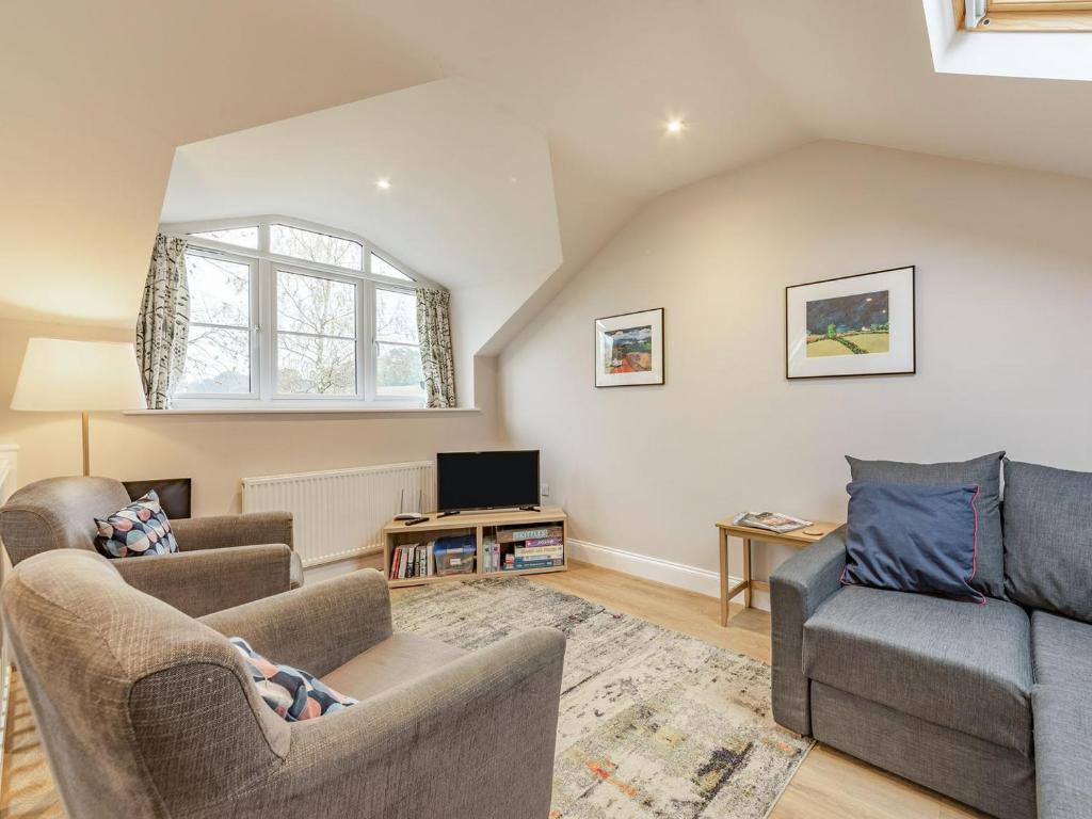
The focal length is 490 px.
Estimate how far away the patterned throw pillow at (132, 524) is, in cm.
190.5
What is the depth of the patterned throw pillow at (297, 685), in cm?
90.7
